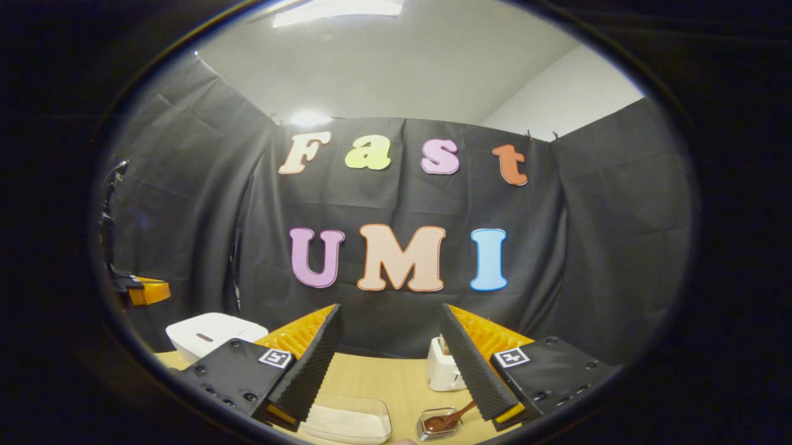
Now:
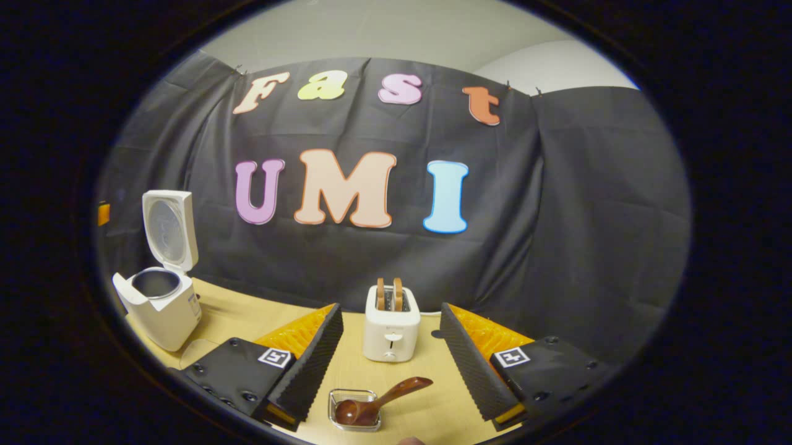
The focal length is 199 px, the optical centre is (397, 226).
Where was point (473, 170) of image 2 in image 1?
[509, 233]
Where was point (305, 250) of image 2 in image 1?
[367, 311]
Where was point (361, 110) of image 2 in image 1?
[409, 182]
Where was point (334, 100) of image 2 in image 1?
[383, 171]
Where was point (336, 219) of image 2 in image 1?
[396, 286]
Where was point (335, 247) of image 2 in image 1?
[395, 309]
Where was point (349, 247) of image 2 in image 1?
[408, 309]
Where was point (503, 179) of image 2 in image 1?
[534, 237]
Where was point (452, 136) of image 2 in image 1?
[489, 202]
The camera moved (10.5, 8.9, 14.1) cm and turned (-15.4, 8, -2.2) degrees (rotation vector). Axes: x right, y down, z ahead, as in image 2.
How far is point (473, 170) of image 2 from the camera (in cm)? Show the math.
In image 1: (509, 233)
Lens distortion: too large to triangulate
Depth by eye ~ 80.4 cm
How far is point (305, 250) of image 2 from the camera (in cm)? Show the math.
In image 1: (367, 311)
Lens distortion: too large to triangulate
Depth by eye ~ 74.5 cm
